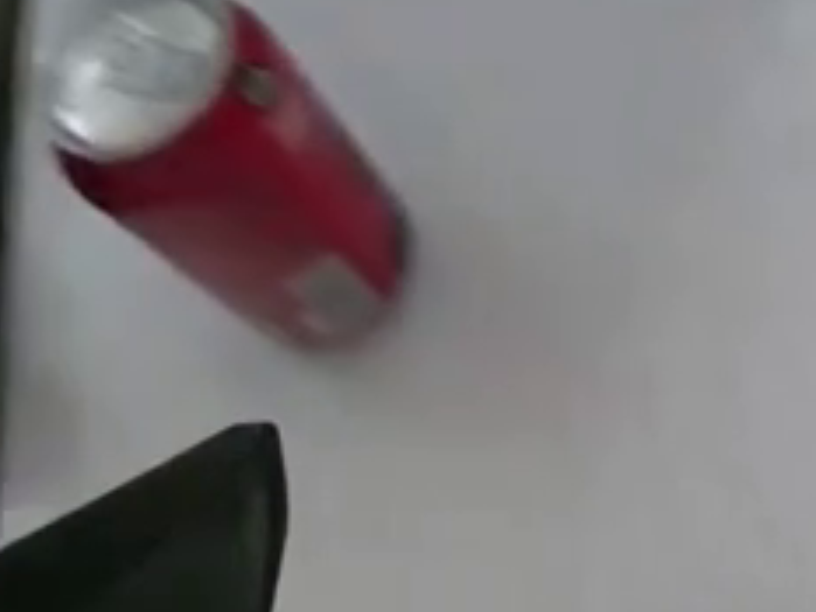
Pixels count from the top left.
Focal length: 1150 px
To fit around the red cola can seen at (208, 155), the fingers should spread 6.0 centimeters.
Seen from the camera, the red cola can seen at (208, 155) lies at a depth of 28.1 centimeters.
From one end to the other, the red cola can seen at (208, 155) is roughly 12.3 centimeters.
